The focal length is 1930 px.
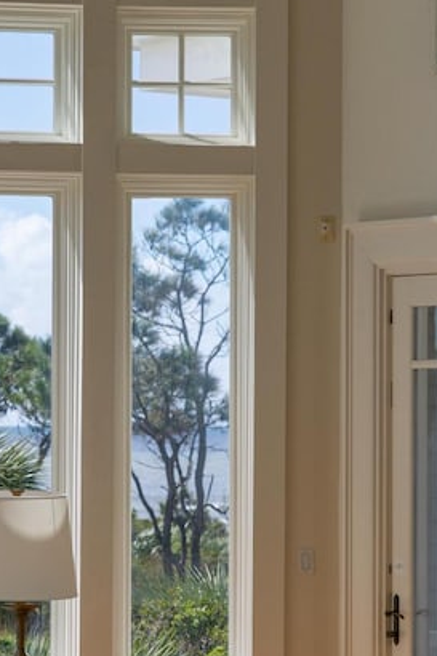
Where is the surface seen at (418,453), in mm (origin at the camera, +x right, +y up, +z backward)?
(785, -494, -7608)

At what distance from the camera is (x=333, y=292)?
7.94 metres

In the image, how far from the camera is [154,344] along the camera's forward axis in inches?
315

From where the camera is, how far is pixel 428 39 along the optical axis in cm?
761

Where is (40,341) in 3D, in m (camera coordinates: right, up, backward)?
(-0.74, -0.06, -8.00)

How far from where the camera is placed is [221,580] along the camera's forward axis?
8.00m

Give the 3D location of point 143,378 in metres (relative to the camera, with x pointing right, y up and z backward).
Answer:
(-0.31, -0.21, -8.00)

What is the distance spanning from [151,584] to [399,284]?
1.60m

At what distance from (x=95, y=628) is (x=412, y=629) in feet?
4.19

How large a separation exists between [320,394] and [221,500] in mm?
608

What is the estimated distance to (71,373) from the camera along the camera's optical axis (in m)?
7.95

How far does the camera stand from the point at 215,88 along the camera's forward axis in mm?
8089

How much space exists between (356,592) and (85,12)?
260cm

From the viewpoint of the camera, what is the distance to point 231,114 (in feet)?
26.5

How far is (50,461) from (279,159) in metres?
1.56

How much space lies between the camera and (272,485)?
25.8ft

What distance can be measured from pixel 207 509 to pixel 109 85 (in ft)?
5.88

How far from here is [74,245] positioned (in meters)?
7.98
